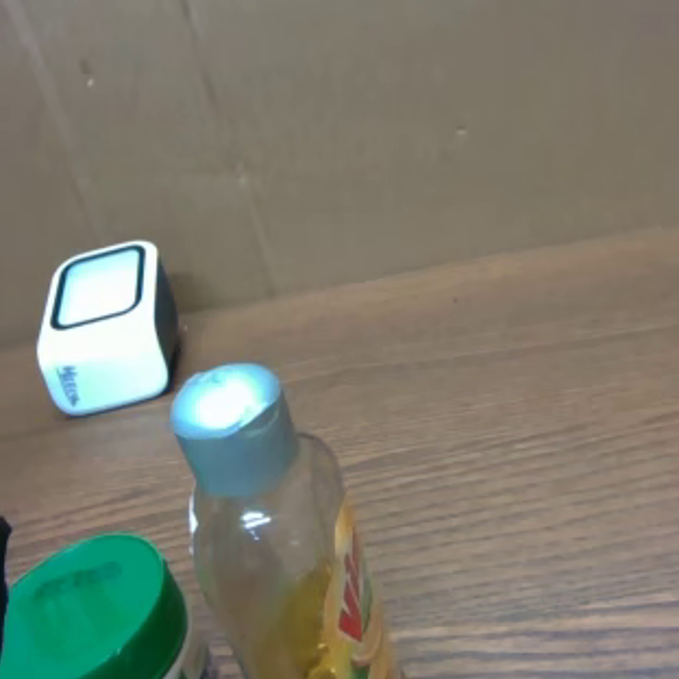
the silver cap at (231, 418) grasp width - 2.9 cm
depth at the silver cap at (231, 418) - 18.3 cm
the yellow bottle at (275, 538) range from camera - 19.3 cm
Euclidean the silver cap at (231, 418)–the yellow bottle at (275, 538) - 3.7 cm
